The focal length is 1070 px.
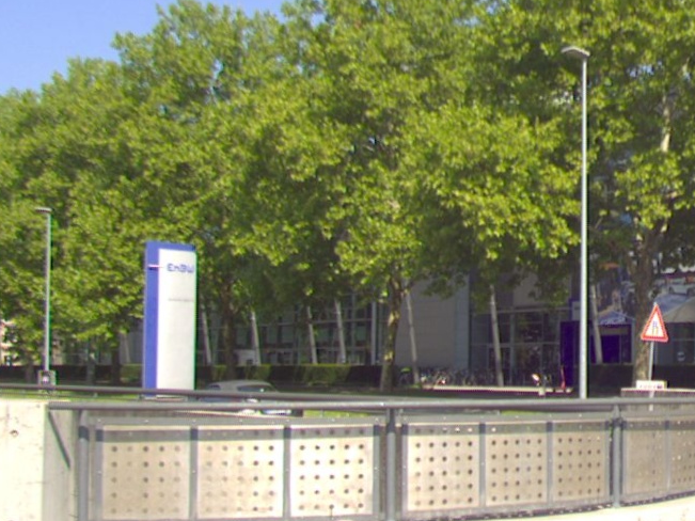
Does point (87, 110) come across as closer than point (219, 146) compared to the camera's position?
No

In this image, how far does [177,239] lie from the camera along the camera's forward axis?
47978 mm

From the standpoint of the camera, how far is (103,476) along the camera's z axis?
6.70 meters

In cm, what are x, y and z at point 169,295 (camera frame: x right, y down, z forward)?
(-671, 136, 4421)

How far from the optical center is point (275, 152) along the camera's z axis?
36406 millimetres

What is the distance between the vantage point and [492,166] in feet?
91.9

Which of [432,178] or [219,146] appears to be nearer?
[432,178]

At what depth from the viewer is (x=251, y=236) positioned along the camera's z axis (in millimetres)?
39754

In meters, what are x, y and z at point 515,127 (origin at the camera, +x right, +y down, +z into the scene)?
(4.17, -3.25, 26.54)

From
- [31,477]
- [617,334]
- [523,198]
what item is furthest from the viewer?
[617,334]

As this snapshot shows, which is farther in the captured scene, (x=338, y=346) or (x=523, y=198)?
(x=338, y=346)

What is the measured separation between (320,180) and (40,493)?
34968mm

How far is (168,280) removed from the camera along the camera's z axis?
145 ft

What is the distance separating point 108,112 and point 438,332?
91.1ft

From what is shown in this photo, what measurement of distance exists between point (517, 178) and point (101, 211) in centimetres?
2903

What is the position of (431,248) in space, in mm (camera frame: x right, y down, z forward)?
(2413, -357, 30536)

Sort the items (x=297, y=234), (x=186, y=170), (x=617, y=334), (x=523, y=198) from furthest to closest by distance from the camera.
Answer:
(x=617, y=334) > (x=186, y=170) > (x=297, y=234) > (x=523, y=198)

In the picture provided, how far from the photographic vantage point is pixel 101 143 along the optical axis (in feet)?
166

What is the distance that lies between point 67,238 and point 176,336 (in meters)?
19.1

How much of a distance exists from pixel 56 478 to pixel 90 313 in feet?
138

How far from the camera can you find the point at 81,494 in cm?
661

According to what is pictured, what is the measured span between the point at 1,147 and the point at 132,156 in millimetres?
17563

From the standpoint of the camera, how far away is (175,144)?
4811 cm
